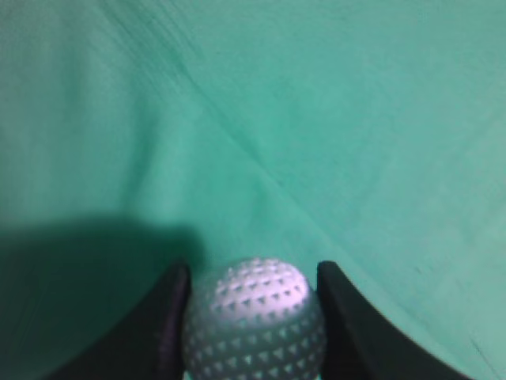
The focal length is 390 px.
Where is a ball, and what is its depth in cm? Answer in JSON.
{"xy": [254, 324], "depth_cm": 9.6}
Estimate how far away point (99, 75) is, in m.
0.20
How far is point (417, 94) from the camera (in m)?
0.20
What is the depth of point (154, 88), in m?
0.20
